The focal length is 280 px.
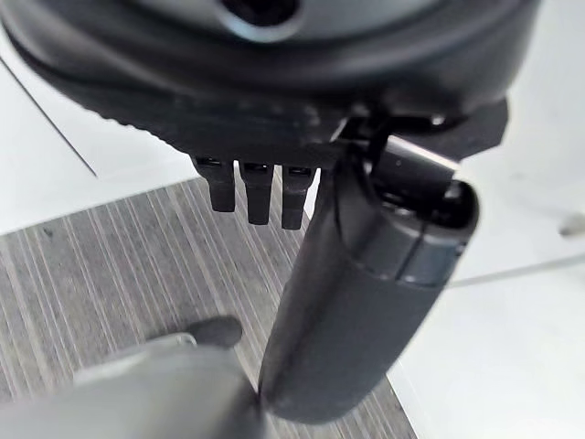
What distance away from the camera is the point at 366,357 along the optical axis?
0.218 feet

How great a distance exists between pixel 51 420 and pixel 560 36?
1.137ft

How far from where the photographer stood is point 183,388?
0.427 ft

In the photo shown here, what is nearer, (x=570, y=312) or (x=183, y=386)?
(x=183, y=386)

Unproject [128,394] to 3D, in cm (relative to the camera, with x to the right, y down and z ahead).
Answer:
(-8.7, 8.0, 13.4)

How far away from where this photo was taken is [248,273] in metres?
0.591

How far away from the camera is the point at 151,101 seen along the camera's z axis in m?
0.048

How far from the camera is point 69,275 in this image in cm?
50.8

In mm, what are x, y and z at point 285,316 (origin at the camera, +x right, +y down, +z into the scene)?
(-6, 24, 75)

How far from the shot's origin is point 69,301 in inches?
19.71

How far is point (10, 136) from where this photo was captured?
1.161 ft

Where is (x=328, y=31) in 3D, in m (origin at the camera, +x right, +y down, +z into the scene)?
(0.003, -0.028, 0.039)

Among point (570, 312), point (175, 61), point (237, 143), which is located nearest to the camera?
point (175, 61)

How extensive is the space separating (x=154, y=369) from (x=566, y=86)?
28.6 cm

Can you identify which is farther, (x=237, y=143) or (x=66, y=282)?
(x=66, y=282)

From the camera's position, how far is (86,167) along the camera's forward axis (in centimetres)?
47.5

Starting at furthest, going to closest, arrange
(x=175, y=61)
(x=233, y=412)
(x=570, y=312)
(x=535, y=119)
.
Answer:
(x=570, y=312)
(x=535, y=119)
(x=233, y=412)
(x=175, y=61)

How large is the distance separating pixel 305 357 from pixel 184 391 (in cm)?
9.1

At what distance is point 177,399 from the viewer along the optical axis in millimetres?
127

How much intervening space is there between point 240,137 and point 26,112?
1.472ft

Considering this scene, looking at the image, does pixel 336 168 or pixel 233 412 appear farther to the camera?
pixel 233 412

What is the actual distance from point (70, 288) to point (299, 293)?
0.621m

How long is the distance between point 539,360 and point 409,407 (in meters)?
0.420
